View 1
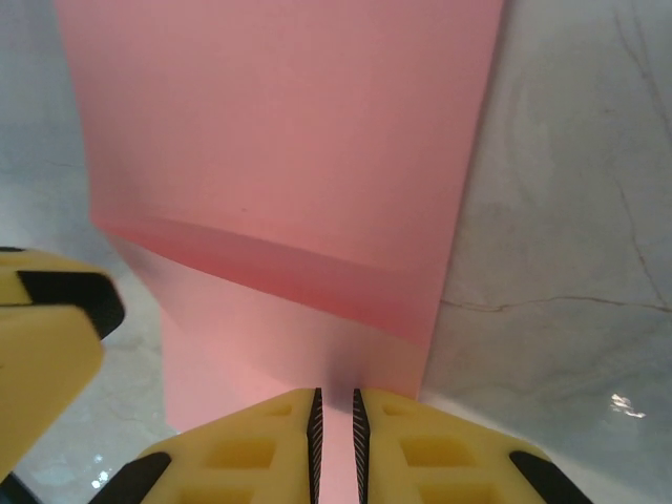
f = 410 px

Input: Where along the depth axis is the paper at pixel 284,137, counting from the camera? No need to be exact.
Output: 10 centimeters
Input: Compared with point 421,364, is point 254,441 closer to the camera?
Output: Yes
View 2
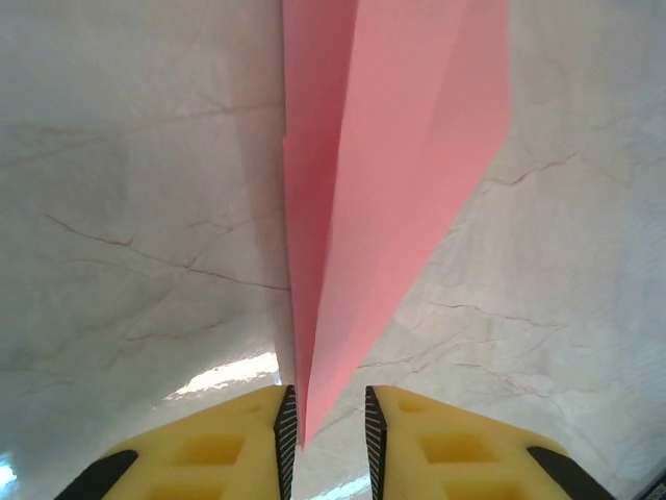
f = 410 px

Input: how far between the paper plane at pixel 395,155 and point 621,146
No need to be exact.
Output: 16 centimeters
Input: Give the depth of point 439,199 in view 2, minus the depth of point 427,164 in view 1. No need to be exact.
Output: 6 centimeters
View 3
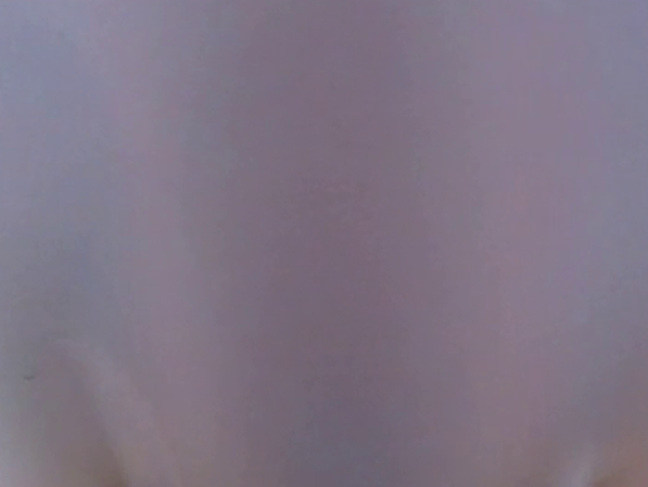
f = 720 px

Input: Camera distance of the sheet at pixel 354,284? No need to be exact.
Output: 8 centimeters
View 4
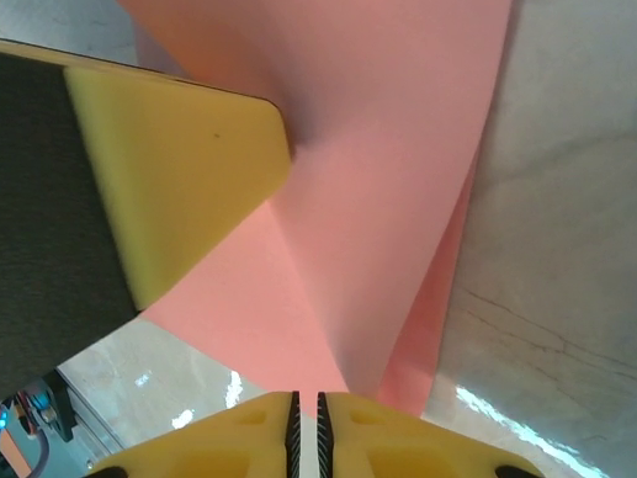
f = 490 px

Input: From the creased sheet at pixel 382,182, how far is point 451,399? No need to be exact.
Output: 5 centimeters
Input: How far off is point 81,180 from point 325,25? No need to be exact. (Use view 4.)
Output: 5 centimeters
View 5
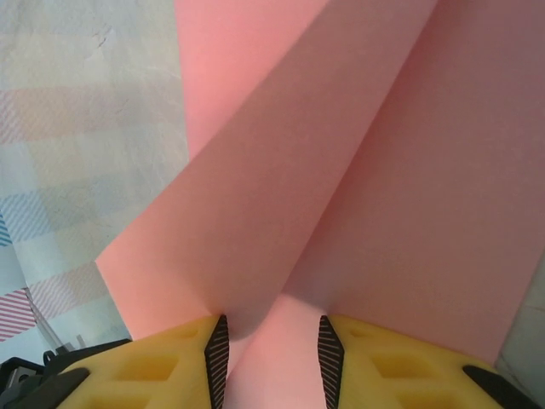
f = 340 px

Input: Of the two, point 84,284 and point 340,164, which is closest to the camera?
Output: Point 340,164
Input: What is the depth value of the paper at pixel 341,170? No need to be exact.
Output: 7 centimeters
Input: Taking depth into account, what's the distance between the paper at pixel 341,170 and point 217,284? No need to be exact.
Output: 5 centimeters
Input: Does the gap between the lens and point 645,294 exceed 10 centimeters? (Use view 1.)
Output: No
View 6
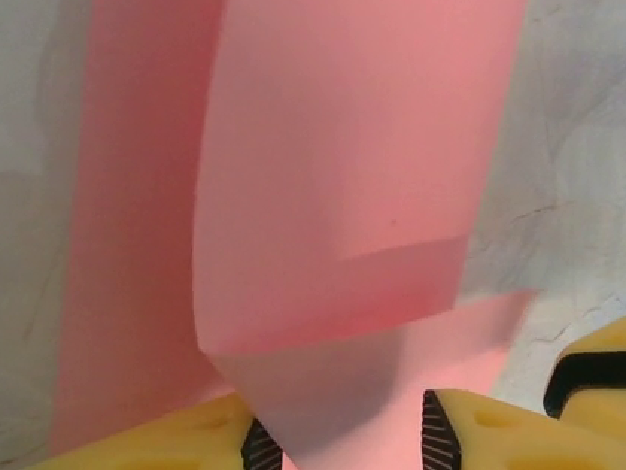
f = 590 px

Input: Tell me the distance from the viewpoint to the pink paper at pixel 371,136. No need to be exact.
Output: 11 centimeters
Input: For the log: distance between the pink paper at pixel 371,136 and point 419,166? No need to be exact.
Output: 2 centimeters
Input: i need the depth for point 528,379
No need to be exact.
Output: 19 centimeters
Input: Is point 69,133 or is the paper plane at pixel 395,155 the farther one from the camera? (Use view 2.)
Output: The paper plane at pixel 395,155
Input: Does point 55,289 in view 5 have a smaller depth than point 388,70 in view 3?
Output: No
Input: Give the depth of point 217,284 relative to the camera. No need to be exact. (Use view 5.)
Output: 10 centimeters
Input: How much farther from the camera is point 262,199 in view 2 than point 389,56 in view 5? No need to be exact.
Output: 5 centimeters
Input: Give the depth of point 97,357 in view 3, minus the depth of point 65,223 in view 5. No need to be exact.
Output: -18 centimeters
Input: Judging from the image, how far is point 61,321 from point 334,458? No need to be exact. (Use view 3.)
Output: 4 centimeters
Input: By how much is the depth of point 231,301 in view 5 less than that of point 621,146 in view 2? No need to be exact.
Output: 11 centimeters
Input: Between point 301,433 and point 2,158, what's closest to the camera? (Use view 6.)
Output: Point 2,158
